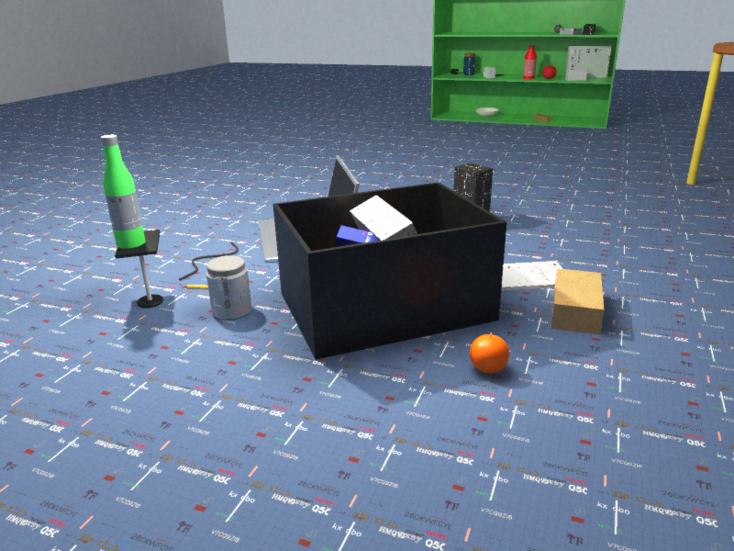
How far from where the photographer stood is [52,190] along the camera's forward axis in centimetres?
219.9

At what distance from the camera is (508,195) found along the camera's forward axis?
2.024 metres

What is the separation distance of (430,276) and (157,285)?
700 mm

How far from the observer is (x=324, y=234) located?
1.359m

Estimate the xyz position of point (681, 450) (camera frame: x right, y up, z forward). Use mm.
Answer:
(470, -261, 890)

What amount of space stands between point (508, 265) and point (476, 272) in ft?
1.074

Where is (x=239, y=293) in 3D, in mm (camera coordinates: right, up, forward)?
(-269, -38, 1260)

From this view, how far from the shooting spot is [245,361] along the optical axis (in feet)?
3.724

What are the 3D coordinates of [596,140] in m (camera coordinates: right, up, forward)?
(1.050, 0.614, 2.717)

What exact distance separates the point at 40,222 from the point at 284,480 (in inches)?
57.05

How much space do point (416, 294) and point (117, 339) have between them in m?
0.617

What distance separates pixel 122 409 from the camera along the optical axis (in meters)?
1.011

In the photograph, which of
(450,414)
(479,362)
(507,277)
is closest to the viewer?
(450,414)

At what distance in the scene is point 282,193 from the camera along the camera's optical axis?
2103 millimetres

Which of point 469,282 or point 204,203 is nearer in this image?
point 469,282

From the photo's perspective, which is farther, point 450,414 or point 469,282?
point 469,282

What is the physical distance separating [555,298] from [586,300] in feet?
0.199

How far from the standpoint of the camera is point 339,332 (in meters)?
1.129

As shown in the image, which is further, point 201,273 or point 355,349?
point 201,273

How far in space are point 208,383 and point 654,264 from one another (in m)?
1.109

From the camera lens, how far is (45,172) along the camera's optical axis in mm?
2440

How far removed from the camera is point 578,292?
1236 mm

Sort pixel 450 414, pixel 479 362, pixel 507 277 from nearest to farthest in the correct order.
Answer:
pixel 450 414
pixel 479 362
pixel 507 277
